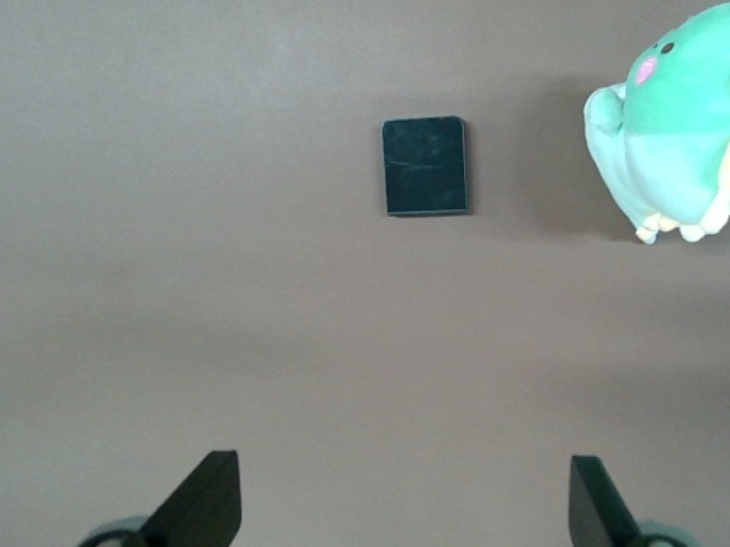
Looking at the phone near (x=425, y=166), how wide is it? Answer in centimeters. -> 7.2 centimeters
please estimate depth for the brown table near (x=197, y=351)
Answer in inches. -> 22.1 inches
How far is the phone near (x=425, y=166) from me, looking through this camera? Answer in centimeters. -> 49.1 centimeters
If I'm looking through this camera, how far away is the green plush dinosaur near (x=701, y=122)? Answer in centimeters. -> 31.2 centimeters
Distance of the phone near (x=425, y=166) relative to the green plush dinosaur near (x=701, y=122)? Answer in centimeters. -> 24.1 centimeters
